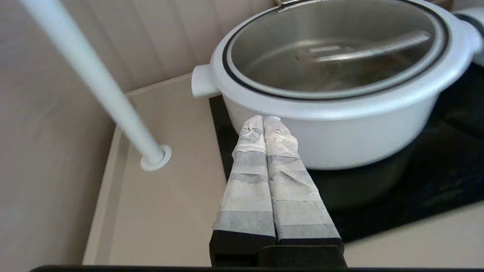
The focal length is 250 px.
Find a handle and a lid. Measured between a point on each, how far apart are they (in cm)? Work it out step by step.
Handle: pixel (414, 40), depth ≈ 35.2 cm
Lid: pixel (328, 49), depth ≈ 48.1 cm
Gap in the image plane ≈ 8.6 cm
Depth gap = 48.1 - 35.2 = 12.9 cm
Total distance = sqrt(gap in the image plane^2 + depth gap^2) = sqrt(8.6^2 + 12.9^2) = 15.5 cm
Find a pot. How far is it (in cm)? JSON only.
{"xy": [342, 100], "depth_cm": 26.4}
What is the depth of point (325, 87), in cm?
44.8
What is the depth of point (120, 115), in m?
0.35
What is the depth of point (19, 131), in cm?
30.9
